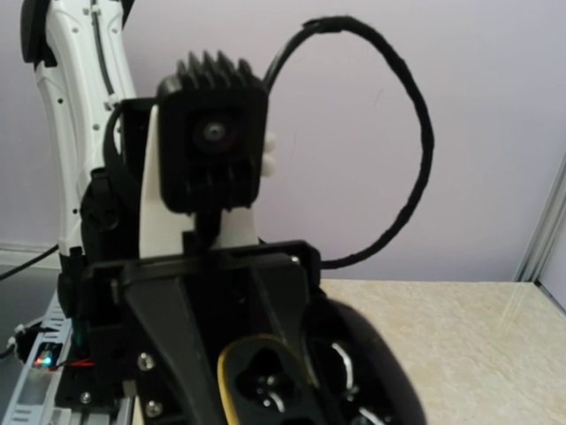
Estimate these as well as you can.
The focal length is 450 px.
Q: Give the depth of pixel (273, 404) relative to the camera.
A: Pixel (273, 404) sits about 10.6 cm away.
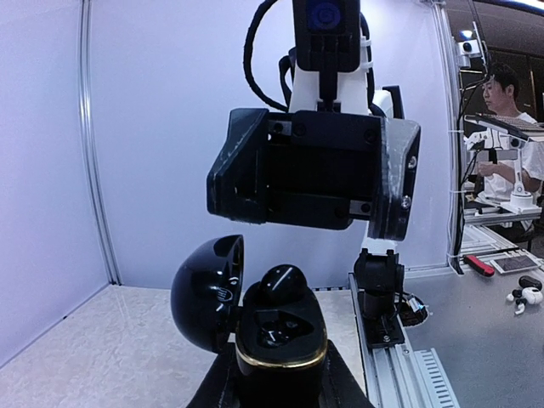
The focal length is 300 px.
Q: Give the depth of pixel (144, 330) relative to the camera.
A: Pixel (144, 330) sits about 57.9 cm away.
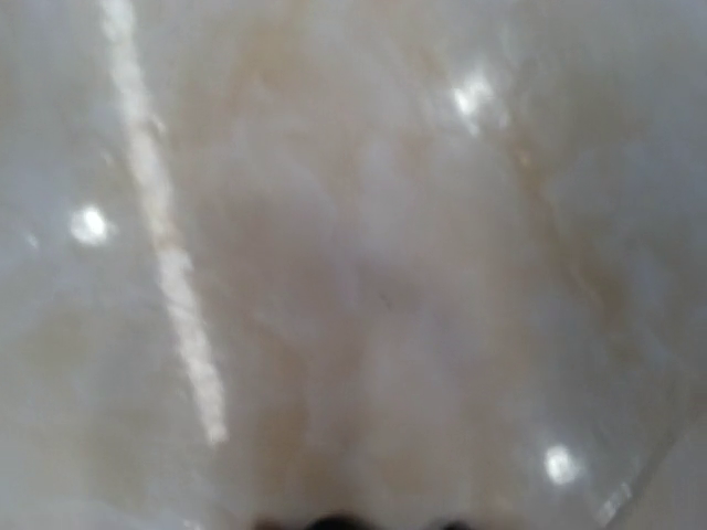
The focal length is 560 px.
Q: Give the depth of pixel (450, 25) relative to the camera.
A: Pixel (450, 25) sits about 8.5 cm away.
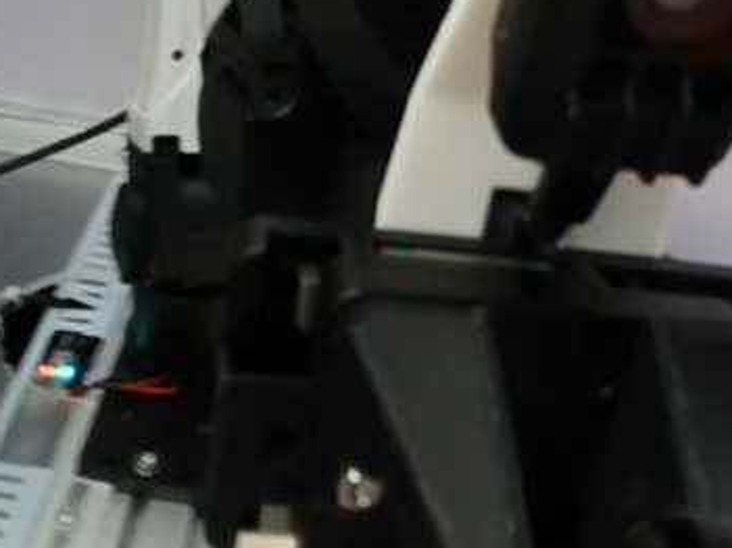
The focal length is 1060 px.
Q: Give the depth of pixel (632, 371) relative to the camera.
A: Pixel (632, 371) sits about 15.7 cm away.
